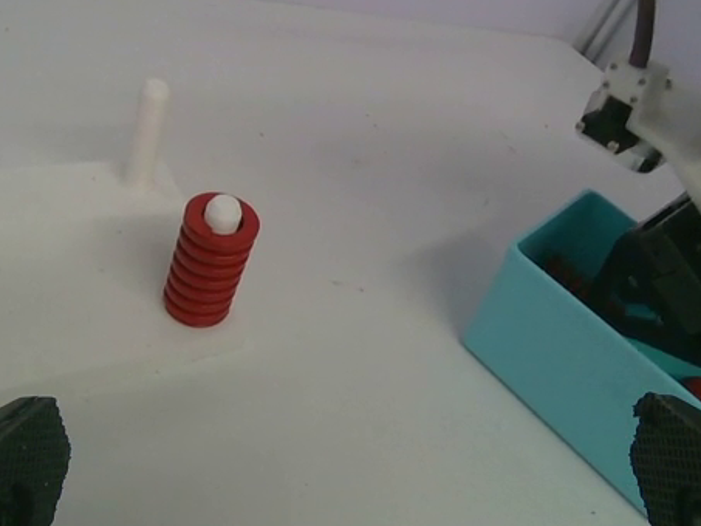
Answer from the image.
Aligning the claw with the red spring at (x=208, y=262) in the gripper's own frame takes 5.1 centimeters left and 4.3 centimeters down.
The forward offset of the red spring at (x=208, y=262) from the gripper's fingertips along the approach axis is 13.3 centimeters.
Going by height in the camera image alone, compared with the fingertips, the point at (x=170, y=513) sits lower.
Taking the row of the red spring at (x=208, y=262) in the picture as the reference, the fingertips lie below it.
